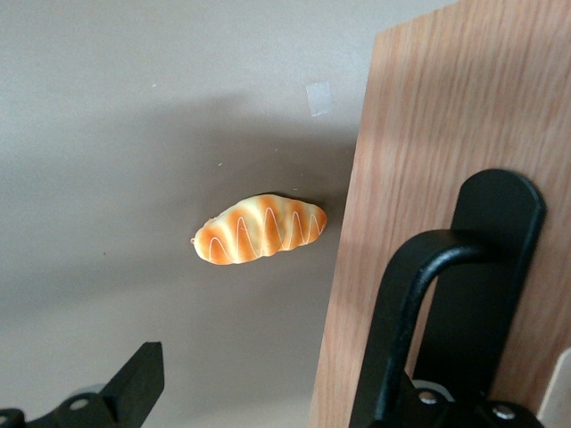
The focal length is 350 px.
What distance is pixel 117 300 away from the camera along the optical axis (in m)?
0.339

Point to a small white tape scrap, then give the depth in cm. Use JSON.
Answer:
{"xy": [318, 98], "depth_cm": 34.7}

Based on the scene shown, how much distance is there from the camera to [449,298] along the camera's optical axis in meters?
0.122

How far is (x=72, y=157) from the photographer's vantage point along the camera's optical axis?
29.3 cm

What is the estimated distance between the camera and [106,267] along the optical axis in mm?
327

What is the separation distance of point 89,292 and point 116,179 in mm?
113

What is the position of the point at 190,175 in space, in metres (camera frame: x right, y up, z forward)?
(-0.093, 0.042, 0.328)

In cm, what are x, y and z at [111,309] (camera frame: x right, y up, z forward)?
(-17.5, -9.0, 34.0)

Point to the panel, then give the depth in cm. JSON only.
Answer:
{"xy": [429, 115], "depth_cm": 13.6}

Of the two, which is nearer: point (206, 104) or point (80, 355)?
point (206, 104)

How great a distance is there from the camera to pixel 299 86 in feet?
1.105

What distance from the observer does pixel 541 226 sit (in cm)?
10.0

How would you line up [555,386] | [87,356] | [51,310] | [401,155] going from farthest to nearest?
[87,356] → [51,310] → [401,155] → [555,386]

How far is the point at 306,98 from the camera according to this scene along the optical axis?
1.125ft

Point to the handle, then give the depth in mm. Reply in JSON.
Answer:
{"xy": [419, 293], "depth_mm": 104}

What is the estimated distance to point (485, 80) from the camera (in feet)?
0.381

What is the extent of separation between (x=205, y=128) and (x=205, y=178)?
0.154ft

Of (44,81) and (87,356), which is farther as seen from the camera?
(87,356)

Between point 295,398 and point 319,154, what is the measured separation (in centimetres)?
31.3

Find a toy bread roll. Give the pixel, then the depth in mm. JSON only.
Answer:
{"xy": [260, 229], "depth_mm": 325}

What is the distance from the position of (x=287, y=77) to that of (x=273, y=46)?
2.9 cm
